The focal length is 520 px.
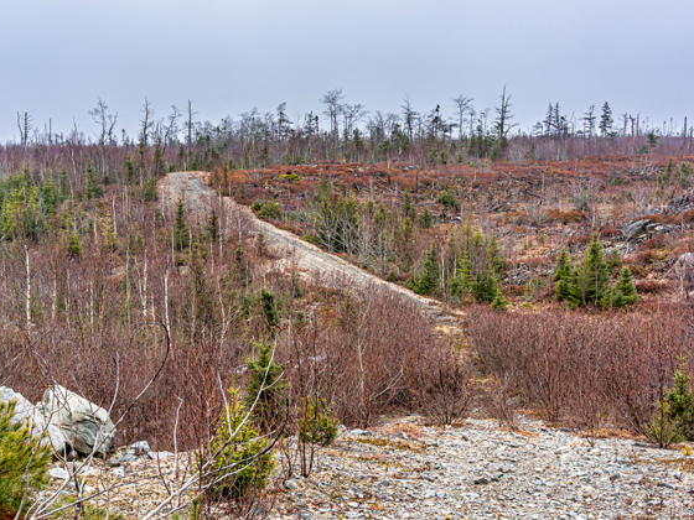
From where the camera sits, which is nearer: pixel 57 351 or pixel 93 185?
pixel 57 351

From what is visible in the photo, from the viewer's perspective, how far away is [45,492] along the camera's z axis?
12.2 ft

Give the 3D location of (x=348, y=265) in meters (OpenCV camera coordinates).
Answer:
(0.07, 0.33, 30.71)

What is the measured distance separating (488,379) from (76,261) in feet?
57.6

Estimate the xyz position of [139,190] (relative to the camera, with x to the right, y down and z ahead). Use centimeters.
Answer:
(-1613, -544, 3915)

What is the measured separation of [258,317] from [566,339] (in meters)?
7.49

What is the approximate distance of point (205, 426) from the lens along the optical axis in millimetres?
4204

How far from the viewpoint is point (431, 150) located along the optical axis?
201 ft

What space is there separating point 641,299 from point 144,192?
32.8 metres

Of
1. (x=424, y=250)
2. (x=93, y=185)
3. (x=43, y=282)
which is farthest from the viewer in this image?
(x=93, y=185)

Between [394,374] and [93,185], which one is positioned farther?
[93,185]

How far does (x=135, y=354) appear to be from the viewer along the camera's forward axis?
10.6m

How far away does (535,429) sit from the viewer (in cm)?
986

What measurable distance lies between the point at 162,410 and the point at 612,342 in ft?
30.4

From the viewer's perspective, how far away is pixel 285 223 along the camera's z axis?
39.4m

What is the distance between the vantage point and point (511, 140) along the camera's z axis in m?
79.6

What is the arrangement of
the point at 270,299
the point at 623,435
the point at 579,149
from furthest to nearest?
the point at 579,149 > the point at 270,299 > the point at 623,435

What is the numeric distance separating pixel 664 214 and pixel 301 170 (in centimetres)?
3138

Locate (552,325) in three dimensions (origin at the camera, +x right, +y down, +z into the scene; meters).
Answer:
(5.05, 1.61, 13.07)

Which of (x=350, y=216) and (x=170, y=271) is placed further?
(x=350, y=216)

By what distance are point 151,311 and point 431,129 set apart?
2384 inches

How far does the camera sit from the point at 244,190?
141 feet

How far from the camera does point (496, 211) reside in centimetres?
4628
